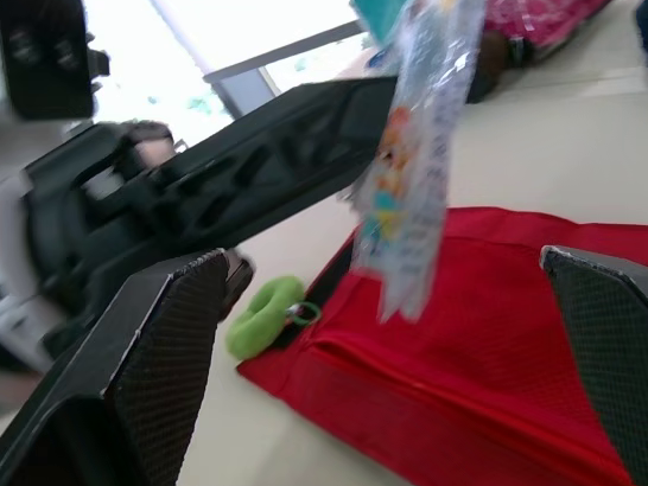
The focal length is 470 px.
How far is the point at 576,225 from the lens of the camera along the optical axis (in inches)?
10.99

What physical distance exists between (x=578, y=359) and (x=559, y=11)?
1.464ft

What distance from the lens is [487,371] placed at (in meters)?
0.23

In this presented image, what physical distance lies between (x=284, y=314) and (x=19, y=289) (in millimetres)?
231

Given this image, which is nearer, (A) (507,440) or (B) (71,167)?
(B) (71,167)

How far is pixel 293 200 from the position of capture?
12.3 cm

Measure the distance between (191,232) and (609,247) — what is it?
23.3cm

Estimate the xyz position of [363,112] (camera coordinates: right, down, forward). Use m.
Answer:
(0.010, -0.034, 0.119)

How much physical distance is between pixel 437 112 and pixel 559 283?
52 mm

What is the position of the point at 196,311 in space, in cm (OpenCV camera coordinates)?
(-2.3, 1.2, 8.3)

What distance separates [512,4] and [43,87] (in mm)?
462

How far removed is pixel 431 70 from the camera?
11.8 centimetres

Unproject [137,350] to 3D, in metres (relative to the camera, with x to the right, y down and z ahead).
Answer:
(-0.025, 0.014, 0.062)

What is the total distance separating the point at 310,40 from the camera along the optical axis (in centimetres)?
103.5

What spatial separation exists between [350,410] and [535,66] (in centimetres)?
39.7

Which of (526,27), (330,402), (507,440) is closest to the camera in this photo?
(507,440)

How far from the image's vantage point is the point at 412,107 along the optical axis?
0.12m

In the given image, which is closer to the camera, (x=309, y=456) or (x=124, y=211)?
(x=124, y=211)

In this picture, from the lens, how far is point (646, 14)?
0.36 metres

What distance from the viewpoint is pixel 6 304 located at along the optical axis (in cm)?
13.0

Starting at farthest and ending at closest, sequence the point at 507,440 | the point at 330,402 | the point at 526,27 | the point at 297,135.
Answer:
1. the point at 526,27
2. the point at 330,402
3. the point at 507,440
4. the point at 297,135

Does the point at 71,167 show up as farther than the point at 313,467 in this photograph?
No

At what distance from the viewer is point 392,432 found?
0.24 metres
